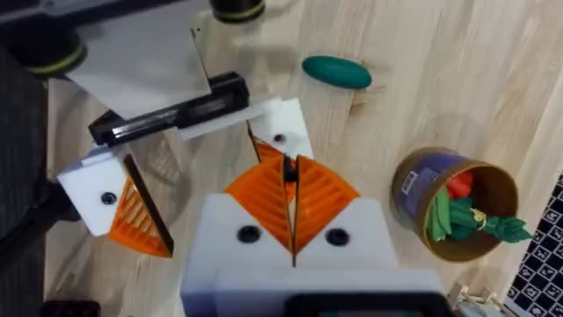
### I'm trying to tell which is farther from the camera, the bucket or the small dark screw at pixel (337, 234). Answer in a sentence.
It's the bucket.

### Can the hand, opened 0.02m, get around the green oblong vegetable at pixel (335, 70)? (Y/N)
N

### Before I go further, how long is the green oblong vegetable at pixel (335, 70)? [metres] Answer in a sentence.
I make the green oblong vegetable at pixel (335, 70) about 0.089m.

